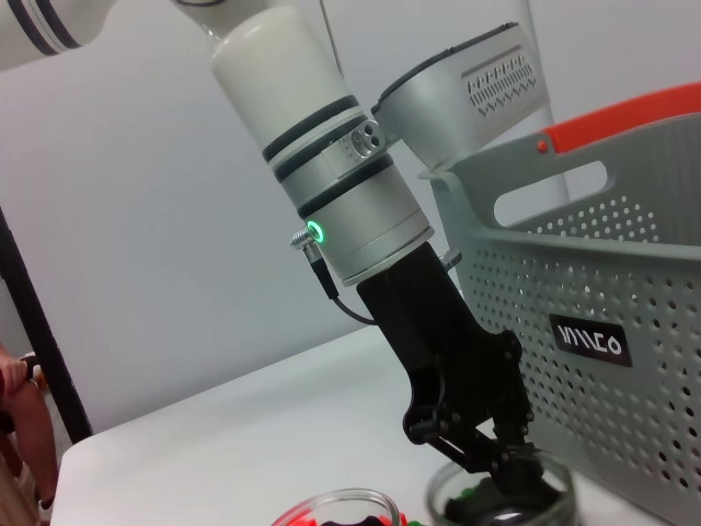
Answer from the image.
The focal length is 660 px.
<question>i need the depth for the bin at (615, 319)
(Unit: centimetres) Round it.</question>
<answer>32cm</answer>
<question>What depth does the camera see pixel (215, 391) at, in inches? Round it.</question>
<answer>29in</answer>
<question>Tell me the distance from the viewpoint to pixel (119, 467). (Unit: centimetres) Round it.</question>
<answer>62cm</answer>
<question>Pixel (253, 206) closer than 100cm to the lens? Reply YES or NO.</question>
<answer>YES</answer>
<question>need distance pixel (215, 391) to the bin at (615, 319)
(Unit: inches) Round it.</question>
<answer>21in</answer>
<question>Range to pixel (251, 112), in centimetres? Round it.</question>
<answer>35cm</answer>
